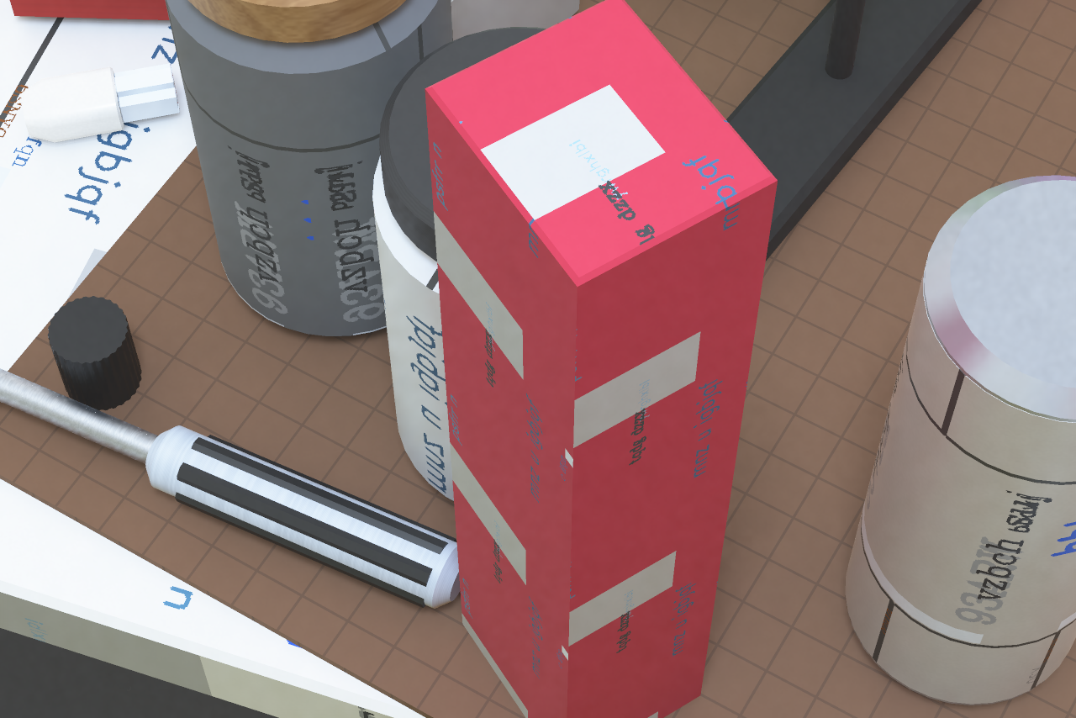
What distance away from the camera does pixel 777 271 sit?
56.7 cm

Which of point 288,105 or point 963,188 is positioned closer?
point 288,105

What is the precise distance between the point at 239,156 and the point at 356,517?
0.281 ft

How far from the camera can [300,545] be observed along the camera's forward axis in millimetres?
516

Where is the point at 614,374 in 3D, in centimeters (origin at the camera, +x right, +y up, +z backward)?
(1.2, -0.2, -35.9)

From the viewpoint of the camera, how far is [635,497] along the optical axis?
0.40 m

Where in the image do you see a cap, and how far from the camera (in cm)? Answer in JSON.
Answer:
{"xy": [95, 352], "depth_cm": 52.9}

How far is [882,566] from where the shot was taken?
477mm

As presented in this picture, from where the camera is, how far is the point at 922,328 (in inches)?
16.21

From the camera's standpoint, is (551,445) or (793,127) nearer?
(551,445)

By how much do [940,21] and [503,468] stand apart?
23.6 cm

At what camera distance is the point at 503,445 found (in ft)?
1.34

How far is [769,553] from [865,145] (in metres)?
0.12

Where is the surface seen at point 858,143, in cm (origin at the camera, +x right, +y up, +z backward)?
(8.3, 5.6, -58.2)

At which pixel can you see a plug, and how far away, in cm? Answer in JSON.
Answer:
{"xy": [97, 102], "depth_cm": 58.5}

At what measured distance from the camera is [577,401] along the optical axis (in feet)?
1.18

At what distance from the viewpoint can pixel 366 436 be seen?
1.780 feet

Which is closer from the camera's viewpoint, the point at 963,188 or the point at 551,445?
the point at 551,445

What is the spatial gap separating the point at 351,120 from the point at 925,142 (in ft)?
0.58
